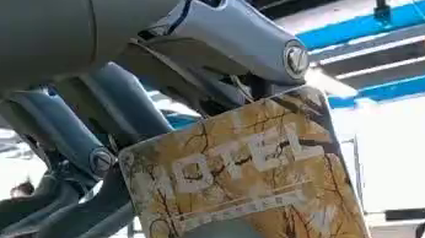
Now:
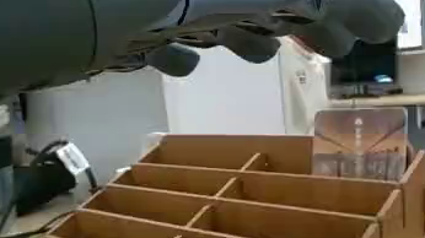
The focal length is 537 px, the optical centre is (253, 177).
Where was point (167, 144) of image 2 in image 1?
out of view
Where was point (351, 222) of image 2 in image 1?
out of view
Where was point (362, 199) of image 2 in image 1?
out of view
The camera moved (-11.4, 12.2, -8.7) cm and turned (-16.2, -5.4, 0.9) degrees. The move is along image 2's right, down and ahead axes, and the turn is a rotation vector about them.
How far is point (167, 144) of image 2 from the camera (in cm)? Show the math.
Match in image 1: out of view, so can't triangulate
Estimated depth ≈ 37.4 cm
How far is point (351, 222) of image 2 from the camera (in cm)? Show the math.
Match in image 1: out of view, so can't triangulate
Estimated depth ≈ 23.8 cm
